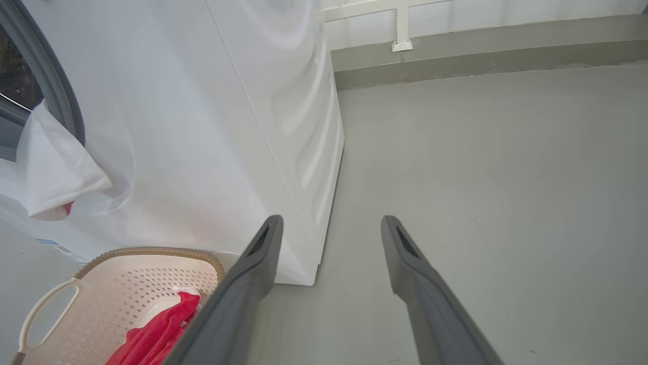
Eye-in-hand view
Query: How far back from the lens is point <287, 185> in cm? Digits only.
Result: 32.6
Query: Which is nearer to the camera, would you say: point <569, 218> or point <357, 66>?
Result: point <569, 218>
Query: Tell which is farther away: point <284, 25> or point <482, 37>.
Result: point <482, 37>
